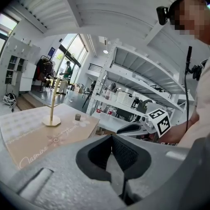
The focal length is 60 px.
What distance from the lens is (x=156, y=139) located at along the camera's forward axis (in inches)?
6.24

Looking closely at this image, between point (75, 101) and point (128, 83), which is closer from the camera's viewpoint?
point (128, 83)

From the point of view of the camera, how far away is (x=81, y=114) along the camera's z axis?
2.485ft

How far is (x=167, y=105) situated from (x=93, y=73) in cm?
643.9

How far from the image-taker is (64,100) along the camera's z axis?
2.443 m

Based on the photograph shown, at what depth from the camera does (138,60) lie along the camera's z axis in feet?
2.648

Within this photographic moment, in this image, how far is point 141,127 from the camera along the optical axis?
203 millimetres

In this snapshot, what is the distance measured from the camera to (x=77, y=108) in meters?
2.176

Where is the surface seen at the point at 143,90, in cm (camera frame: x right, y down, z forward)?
(73.5, -27.8, 104.5)

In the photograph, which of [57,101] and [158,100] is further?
[57,101]

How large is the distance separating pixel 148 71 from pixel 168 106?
109.0 centimetres

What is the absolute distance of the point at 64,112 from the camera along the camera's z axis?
2.084 ft

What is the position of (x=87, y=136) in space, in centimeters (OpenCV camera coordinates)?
(-13.6, 23.2, 43.3)

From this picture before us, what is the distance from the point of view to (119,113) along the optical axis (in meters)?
1.604

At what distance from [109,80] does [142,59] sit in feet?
2.442

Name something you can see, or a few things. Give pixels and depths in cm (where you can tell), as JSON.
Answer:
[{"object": "cup", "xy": [77, 117], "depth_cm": 59.6}, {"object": "tree", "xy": [52, 107]}]

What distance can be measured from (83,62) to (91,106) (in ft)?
20.331

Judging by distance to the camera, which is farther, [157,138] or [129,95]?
[129,95]
